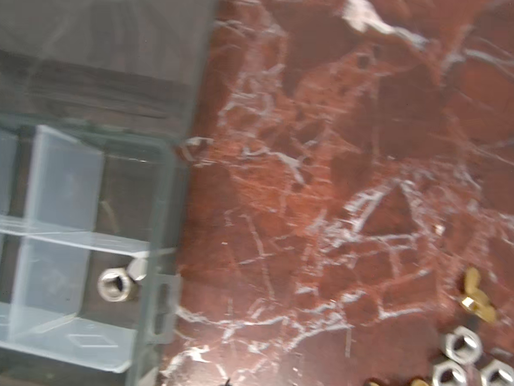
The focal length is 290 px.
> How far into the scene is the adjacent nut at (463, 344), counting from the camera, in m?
About 0.220 m
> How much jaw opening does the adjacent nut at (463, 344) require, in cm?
About 2.8 cm
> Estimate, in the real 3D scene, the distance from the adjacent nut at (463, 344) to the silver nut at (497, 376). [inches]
About 1.2 in
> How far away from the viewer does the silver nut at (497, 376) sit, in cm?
About 21.5 cm
